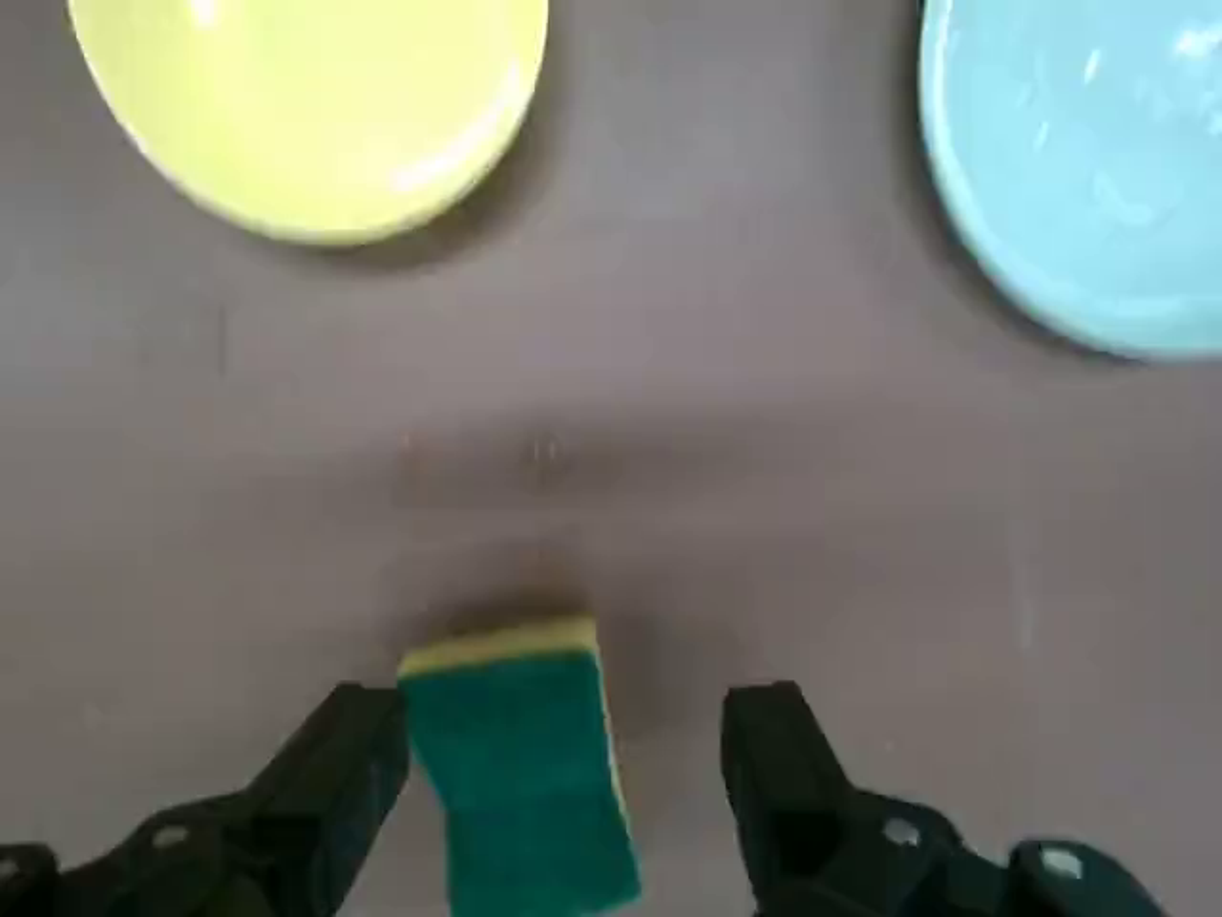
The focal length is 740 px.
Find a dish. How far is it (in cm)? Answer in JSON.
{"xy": [316, 106], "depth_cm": 22.5}
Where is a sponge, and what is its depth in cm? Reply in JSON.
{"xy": [520, 755], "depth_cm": 25.0}
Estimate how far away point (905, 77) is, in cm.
23.8
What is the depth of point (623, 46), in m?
0.233
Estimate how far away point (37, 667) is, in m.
0.267
